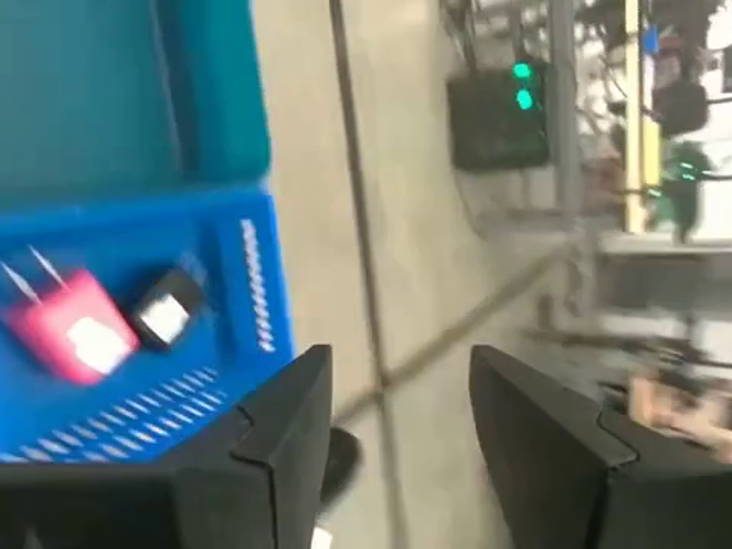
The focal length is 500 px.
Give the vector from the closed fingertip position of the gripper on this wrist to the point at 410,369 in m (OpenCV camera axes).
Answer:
(0.191, 0.407, 2.111)

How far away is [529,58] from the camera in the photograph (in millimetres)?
2501

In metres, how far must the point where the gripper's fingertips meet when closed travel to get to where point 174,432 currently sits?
0.16

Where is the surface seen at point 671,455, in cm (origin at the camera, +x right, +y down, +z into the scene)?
(3.8, 2.2, 6.1)

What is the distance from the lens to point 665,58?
255.6 cm

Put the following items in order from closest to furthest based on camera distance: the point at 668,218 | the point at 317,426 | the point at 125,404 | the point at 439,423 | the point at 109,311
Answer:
the point at 317,426 < the point at 109,311 < the point at 125,404 < the point at 439,423 < the point at 668,218

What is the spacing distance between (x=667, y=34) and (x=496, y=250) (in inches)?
55.25

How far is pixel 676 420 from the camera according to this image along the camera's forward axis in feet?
9.61

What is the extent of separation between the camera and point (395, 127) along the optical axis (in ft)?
6.92

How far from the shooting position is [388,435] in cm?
206.9

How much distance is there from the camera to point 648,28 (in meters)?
2.35

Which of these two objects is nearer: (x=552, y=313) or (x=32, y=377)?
(x=32, y=377)

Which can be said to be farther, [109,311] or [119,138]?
[119,138]

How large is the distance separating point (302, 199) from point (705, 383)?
2700mm

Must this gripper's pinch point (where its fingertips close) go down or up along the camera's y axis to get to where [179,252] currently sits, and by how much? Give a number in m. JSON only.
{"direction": "up", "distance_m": 0.032}

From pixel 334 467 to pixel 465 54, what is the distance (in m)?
2.77

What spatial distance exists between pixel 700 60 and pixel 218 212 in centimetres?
304.8

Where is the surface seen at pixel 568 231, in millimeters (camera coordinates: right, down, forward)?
(1125, -242, 2784)

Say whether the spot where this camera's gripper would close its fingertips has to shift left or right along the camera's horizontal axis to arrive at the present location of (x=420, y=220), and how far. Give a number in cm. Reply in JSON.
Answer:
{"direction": "right", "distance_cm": 23.7}

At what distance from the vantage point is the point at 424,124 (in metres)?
2.31

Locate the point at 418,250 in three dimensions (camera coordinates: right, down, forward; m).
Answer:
(0.239, -0.108, 2.277)

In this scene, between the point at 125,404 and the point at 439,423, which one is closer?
the point at 125,404

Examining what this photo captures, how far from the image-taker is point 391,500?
6.894 feet

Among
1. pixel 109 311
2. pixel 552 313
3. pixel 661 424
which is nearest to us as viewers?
pixel 109 311

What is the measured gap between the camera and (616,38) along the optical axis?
237.6 centimetres

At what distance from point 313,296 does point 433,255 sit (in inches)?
35.41

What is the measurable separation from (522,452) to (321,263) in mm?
1627
